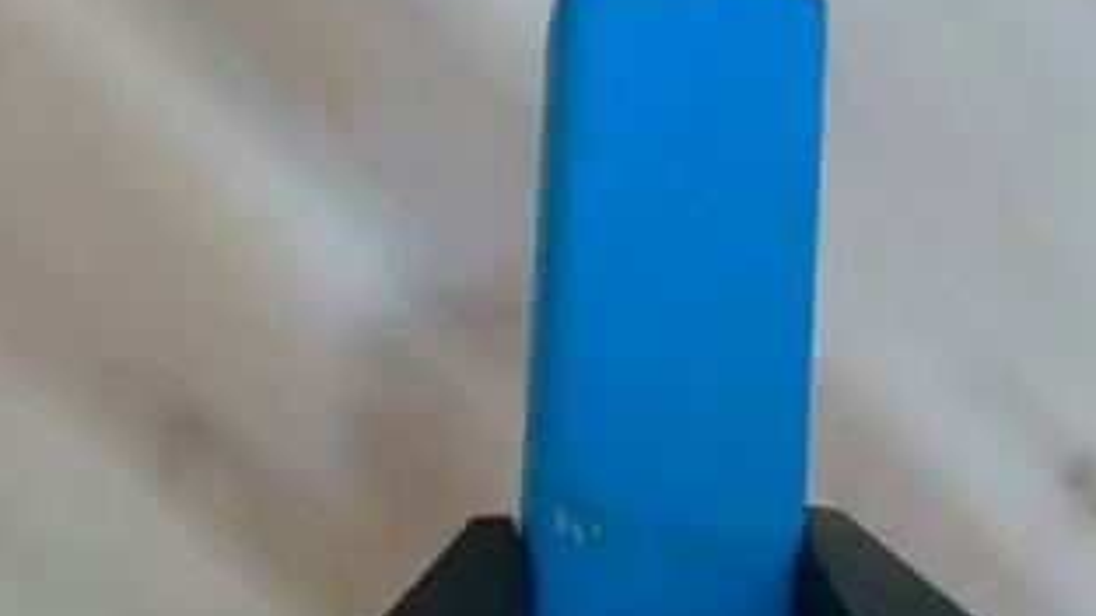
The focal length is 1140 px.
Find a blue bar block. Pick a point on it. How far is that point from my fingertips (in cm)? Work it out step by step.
Where the fingertips would meet: pixel (621, 575), depth: about 10.9 cm
Blue bar block: pixel (670, 421), depth: about 10.0 cm
Forward = object depth - fingertip depth = 10.0 - 10.9 = -0.9 cm
Right of the fingertips: about 0.3 cm
Down from the fingertips: about -1.5 cm
Total distance = sqrt(forward^2 + right^2 + down^2) = sqrt((-0.9)^2 + 0.3^2 + (-1.5)^2) = 1.8 cm
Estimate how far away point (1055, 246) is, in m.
0.194
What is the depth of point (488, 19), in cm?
17.0
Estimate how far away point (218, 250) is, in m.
0.155
